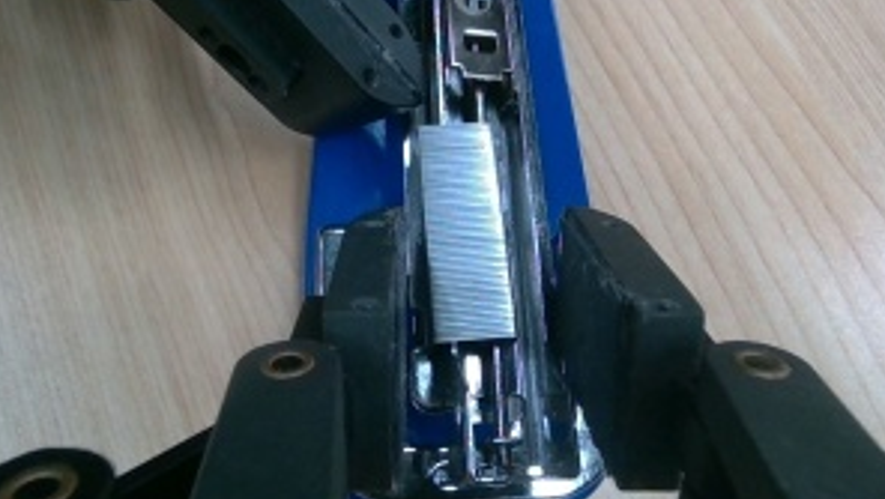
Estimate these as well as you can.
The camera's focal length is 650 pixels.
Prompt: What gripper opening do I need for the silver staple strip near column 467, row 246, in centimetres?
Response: Roughly 1.1 cm.

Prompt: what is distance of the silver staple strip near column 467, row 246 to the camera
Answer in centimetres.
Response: Roughly 9.0 cm.

